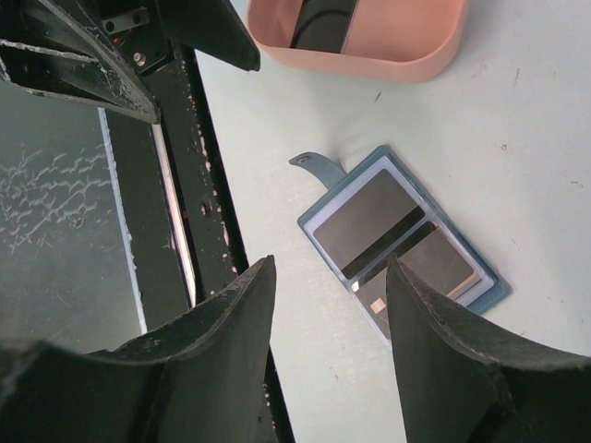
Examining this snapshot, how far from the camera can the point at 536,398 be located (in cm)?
4.4

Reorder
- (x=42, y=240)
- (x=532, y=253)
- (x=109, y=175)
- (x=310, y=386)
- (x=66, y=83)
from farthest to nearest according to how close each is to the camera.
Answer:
(x=42, y=240) → (x=109, y=175) → (x=310, y=386) → (x=532, y=253) → (x=66, y=83)

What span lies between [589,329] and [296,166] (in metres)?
0.269

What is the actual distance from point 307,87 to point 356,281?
0.622 feet

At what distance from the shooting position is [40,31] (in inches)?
7.87

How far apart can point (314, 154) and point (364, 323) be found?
0.151 metres

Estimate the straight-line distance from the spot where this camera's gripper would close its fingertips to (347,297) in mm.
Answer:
203

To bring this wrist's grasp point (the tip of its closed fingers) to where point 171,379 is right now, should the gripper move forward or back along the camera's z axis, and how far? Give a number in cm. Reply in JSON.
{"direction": "back", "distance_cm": 9.5}

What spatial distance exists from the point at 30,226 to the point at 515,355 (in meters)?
0.590

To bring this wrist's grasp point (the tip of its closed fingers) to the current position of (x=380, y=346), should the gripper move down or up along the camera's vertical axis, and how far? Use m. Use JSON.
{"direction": "down", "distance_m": 0.087}

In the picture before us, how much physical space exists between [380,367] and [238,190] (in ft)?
0.697

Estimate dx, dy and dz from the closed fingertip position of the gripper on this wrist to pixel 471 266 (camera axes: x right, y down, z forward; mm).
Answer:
(119, 17, 137)

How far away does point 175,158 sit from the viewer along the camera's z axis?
43.9 cm

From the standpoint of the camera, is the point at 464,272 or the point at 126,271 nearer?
the point at 464,272

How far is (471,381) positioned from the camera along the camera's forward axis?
2.21 inches

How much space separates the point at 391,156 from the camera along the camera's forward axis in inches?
13.03

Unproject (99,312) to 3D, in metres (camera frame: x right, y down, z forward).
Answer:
(-0.215, 0.100, 0.460)

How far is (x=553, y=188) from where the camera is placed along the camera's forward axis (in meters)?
0.281

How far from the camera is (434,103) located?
0.326 m

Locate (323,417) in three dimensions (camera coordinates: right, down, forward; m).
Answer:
(0.025, 0.170, 0.342)

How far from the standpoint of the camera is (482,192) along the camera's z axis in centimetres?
30.3

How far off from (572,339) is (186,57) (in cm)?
45.4

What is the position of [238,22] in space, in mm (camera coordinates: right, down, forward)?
(-33, -118, 239)

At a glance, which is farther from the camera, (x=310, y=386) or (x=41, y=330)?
(x=41, y=330)

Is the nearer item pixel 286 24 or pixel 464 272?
pixel 464 272

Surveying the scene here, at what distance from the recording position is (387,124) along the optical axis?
0.343 meters

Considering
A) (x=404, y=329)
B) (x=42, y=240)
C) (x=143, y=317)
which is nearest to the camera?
(x=404, y=329)
